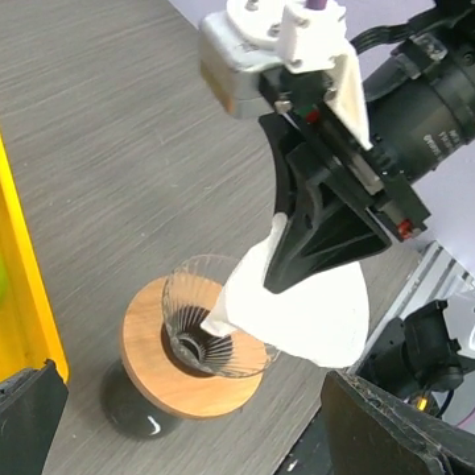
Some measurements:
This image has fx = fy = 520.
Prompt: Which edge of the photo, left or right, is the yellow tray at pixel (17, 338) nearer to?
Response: left

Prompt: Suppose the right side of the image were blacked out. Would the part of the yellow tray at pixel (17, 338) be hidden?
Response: no

